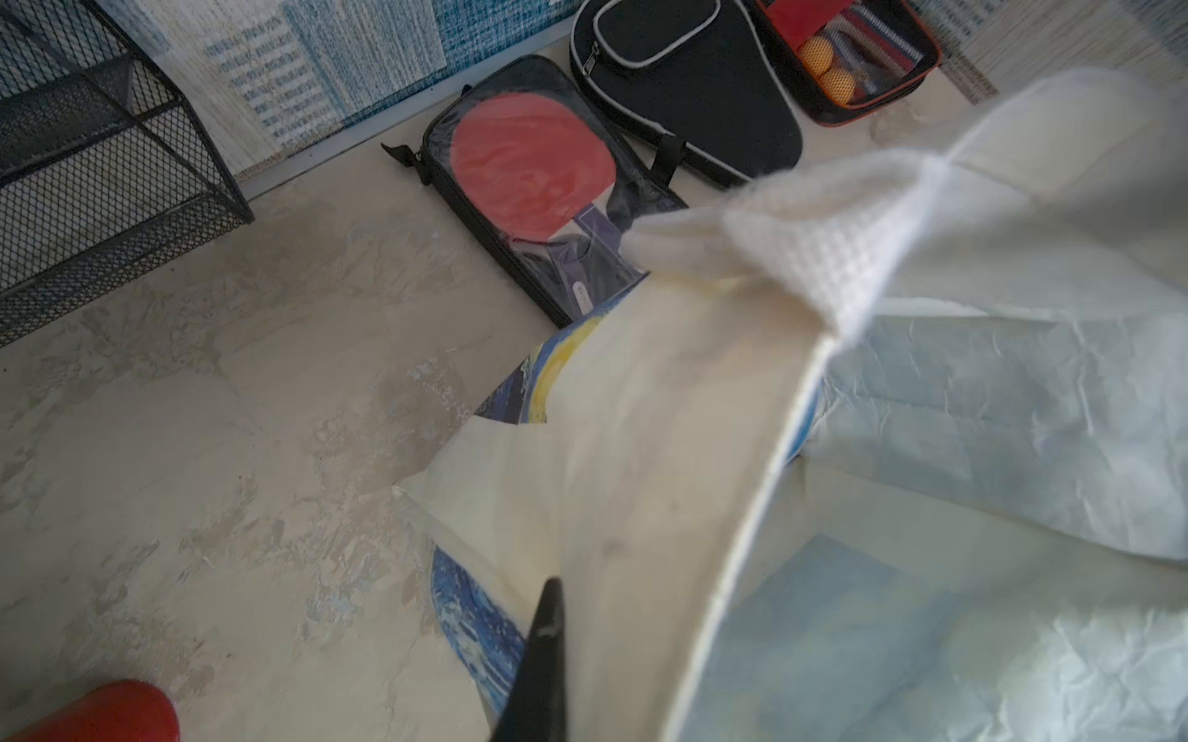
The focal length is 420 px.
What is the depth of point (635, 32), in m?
0.434
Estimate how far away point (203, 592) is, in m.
0.332
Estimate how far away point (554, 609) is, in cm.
8.4
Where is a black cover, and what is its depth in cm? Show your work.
Pixel: (699, 91)
Edge pixels: (585, 93), (786, 93)
Size in pixels = 786 − 585 = 201 px
Actual size ≈ 21.3 cm
Depth = focal length × actual size / size in pixels = 420 × 21.3 / 201 = 44.5 cm
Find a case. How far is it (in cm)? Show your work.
Pixel: (534, 171)
Edge pixels: (480, 242), (604, 120)
Size in pixels = √((604 − 480)² + (242 − 120)²) = 174 px
Actual size ≈ 17.7 cm
Depth = focal length × actual size / size in pixels = 420 × 17.7 / 174 = 42.7 cm
